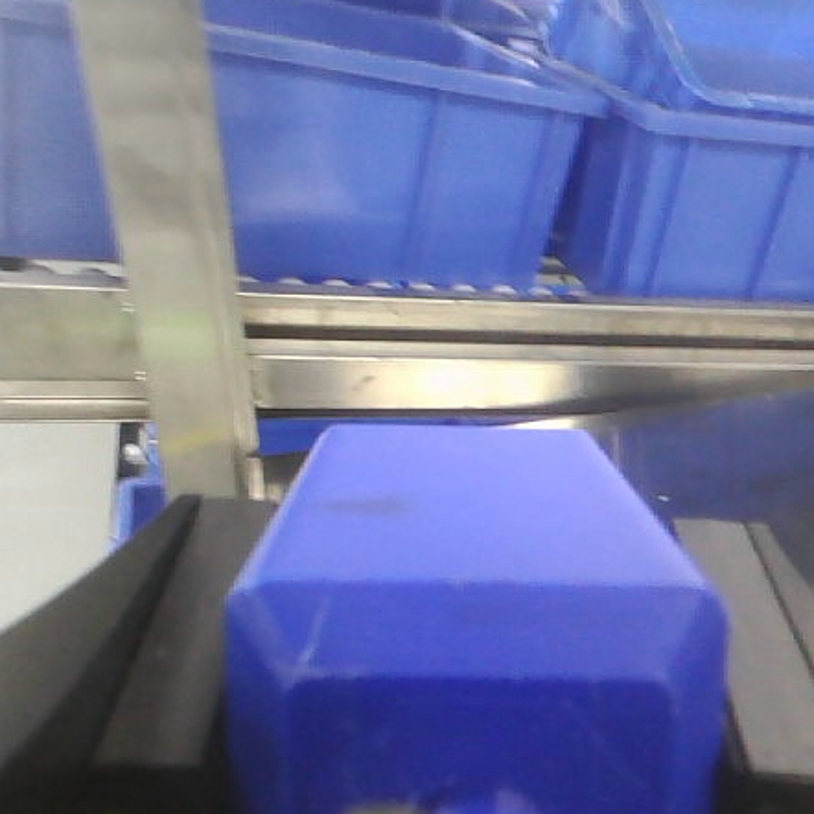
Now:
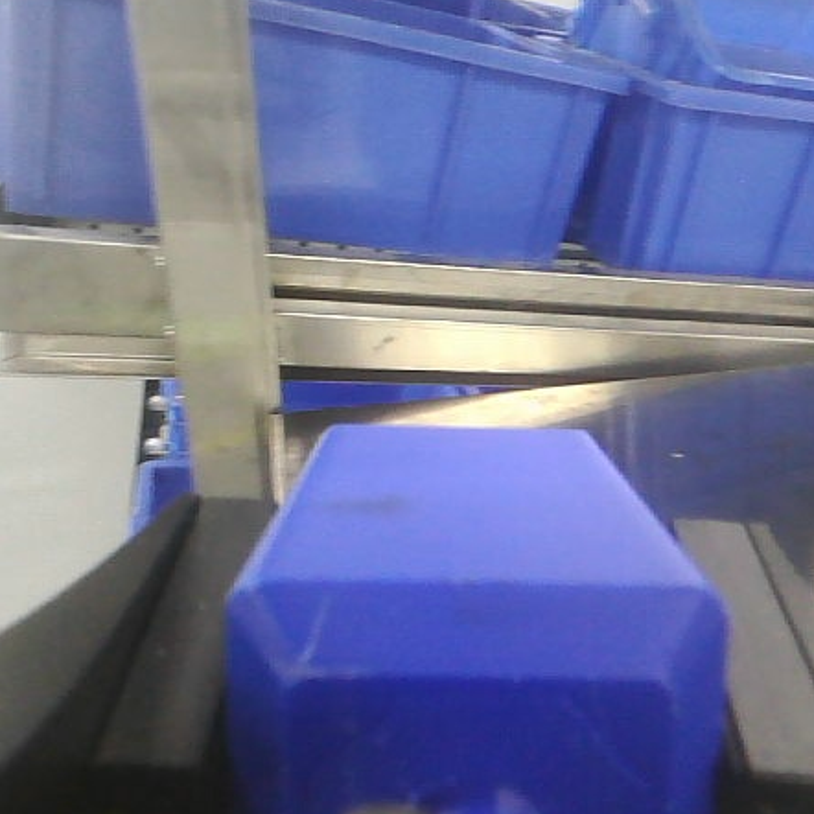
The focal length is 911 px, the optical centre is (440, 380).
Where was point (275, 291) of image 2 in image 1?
[247, 329]
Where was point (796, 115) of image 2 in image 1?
[778, 137]
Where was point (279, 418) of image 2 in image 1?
[256, 462]
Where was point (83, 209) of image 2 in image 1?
[44, 250]
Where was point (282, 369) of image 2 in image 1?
[259, 411]
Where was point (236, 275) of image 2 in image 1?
[206, 322]
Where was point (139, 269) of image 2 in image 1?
[106, 313]
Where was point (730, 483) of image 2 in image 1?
hidden
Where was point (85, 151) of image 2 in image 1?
[45, 192]
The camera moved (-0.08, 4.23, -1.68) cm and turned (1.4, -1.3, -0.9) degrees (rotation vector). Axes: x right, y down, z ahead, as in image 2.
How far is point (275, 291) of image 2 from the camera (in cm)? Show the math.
In image 1: (247, 329)
Lens distortion: small
With the camera's turn undone = (247, 329) rotated by (-1.4, 1.3, 0.9) degrees = (269, 349)
Shift in y = 349 − 291 = 58 px
Pixels from centre = 349 − 380 = -31 px
Depth = (focal length × move down − pixels from centre × move ahead) ÷ shift = (911 × 4.23 − (-31) × (-1.68)) ÷ 58 = (3853.53 − 52.08) ÷ 58 = 3801.45 ÷ 58 = 65.5 cm
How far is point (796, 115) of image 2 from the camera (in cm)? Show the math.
In image 1: (778, 137)
Lens distortion: small
With the camera's turn undone = (778, 137) rotated by (-1.4, 1.3, 0.9) degrees = (803, 164)
Shift in y = 164 − 115 = 49 px
Pixels from centre = 164 − 380 = -216 px
Depth = (focal length × move down − pixels from centre × move ahead) ÷ shift = (911 × 4.23 − (-216) × (-1.68)) ÷ 49 = (3853.53 − 362.88) ÷ 49 = 3490.65 ÷ 49 = 71.2 cm
